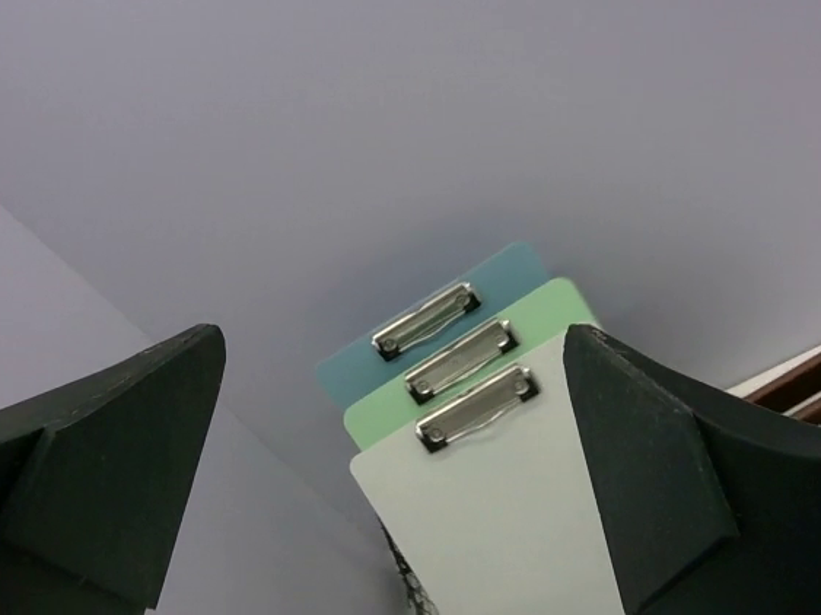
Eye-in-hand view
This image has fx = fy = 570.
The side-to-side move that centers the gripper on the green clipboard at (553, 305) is 11.6 cm right.
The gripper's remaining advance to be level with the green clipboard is 18.2 cm.
